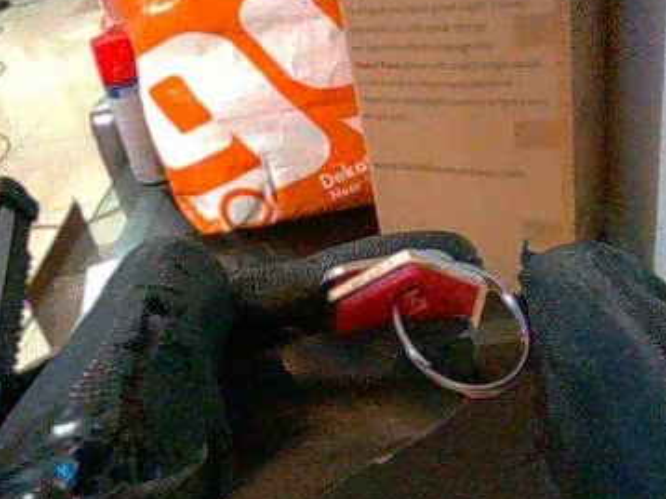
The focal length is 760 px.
(1) Estimate the camera's range to pixel <335, 200>.
A: 1526 millimeters
B: 709 millimeters
Solution: B
(2) How much distance separates the camera from pixel <419, 384>?
A: 163 millimeters
B: 101 millimeters
Solution: B
(3) Say whether pixel <527, 311> is located less than 200 millimeters from the camera that shot this.
A: Yes
B: No
Solution: A
(4) Pixel <588, 317> and pixel <175, 53>: which of them is farther from the lens?
A: pixel <175, 53>
B: pixel <588, 317>
Solution: A
(5) Which would the camera see as farther away: pixel <363, 45> or pixel <436, 341>?
A: pixel <363, 45>
B: pixel <436, 341>
Solution: A
